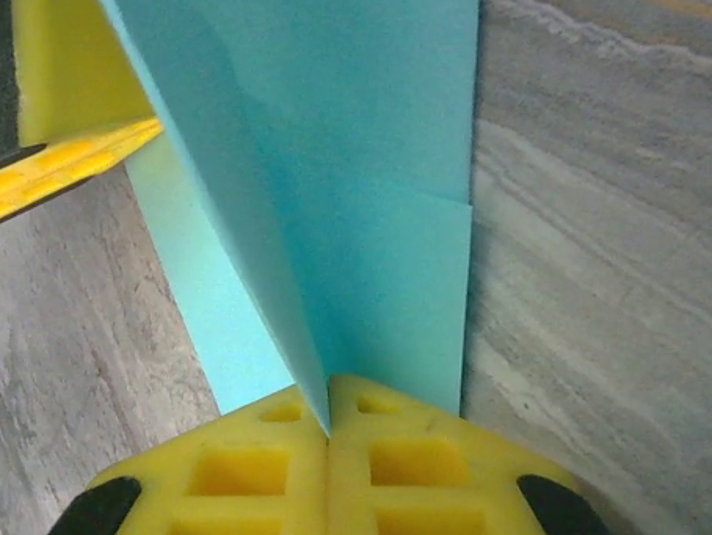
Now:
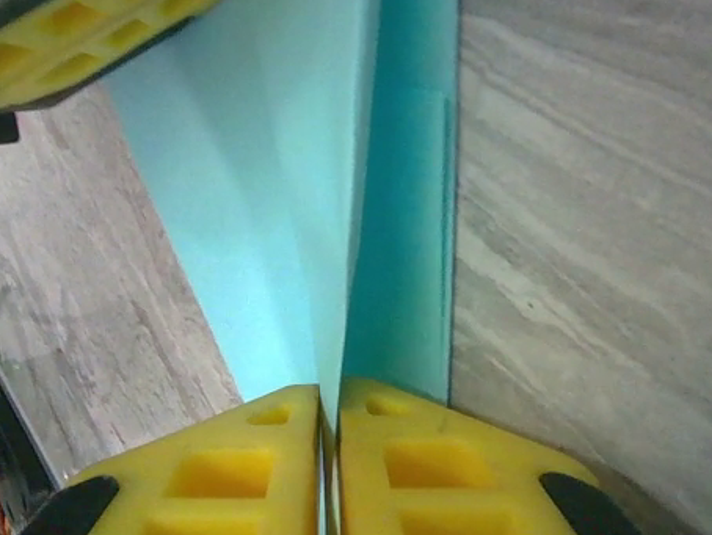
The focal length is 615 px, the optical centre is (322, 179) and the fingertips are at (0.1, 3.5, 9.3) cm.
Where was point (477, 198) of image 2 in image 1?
[481, 296]
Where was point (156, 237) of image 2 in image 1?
[129, 289]
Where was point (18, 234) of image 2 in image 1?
out of view
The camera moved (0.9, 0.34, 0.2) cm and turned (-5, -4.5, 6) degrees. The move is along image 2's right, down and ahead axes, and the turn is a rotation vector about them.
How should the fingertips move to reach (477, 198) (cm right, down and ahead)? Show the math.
In image 1: (481, 296)
Lens distortion: small
Without the rotation = (481, 296) rotated by (5, 4.5, -6) degrees = (540, 223)
Shift in x = 540 - 477 = 63 px
Pixels from centre = 540 - 322 = 218 px
Depth = (focal length · move right - pixels from centre · move ahead) / shift = (615 · 0.9 - 218 · 0.2) / 63 = (553.5 - 43.6) / 63 = 509.9 / 63 = 8.1 cm
Right of the camera = (x - centre x) · depth / focal length = (477 - 322) · 8.1 / 615 = 2.0 cm
Down from the camera = (y - centre y) · depth / focal length = (198 - 179) · 8.1 / 615 = 0.3 cm
From the fingertips = (right, down, depth) - fingertips = (2.0, 0.3, 8.1) - (0.1, 3.5, 9.3) = (1.9, -3.2, -1.2) cm
Would the fingertips close on that exact spot? no
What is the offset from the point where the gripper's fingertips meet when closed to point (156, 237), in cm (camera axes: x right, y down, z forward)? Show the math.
In image 1: (129, 289)
Lens distortion: small
Without the rotation = (129, 289) rotated by (5, 4.5, -6) degrees = (192, 249)
Shift in x = 192 - 156 = 36 px
Pixels from centre = 192 - 322 = -130 px
Depth = (focal length · move right - pixels from centre · move ahead) / shift = (615 · 0.9 - (-130) · 0.2) / 36 = (553.5 - (-26)) / 36 = 579.5 / 36 = 16.1 cm
Right of the camera = (x - centre x) · depth / focal length = (156 - 322) · 16.1 / 615 = -4.3 cm
Down from the camera = (y - centre y) · depth / focal length = (237 - 179) · 16.1 / 615 = 1.5 cm
From the fingertips = (right, down, depth) - fingertips = (-4.3, 1.5, 16.1) - (0.1, 3.5, 9.3) = (-4.4, -2.0, 6.8) cm
Would the fingertips close on that exact spot? no
